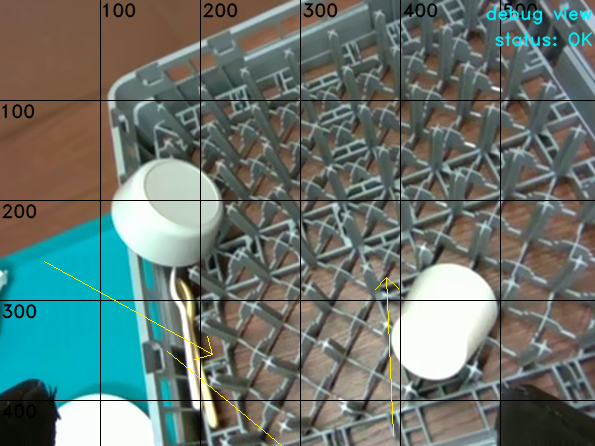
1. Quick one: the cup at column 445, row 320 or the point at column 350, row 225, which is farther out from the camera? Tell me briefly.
The point at column 350, row 225 is the more distant one.
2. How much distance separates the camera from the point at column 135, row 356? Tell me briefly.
It's 53.4 centimetres away.
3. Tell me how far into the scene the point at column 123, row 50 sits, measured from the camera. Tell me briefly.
Somewhere near 66.5 centimetres.
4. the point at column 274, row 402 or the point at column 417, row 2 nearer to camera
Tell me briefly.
the point at column 274, row 402
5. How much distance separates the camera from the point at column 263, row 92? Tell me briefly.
About 61.9 centimetres from the camera.
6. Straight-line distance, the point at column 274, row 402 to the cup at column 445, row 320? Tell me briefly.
Somewhere around 20.5 centimetres.
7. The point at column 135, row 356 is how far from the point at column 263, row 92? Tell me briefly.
My estimate is 36.2 centimetres.
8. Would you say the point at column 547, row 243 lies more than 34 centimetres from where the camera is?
yes
